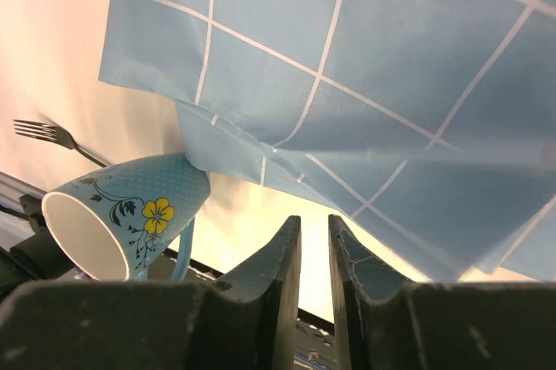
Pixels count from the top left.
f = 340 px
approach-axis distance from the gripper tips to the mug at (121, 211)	4.6 centimetres
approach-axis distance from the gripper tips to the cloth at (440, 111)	7.3 centimetres
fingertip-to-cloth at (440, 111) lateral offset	7.2 centimetres right
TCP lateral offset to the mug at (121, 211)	12.9 centimetres left
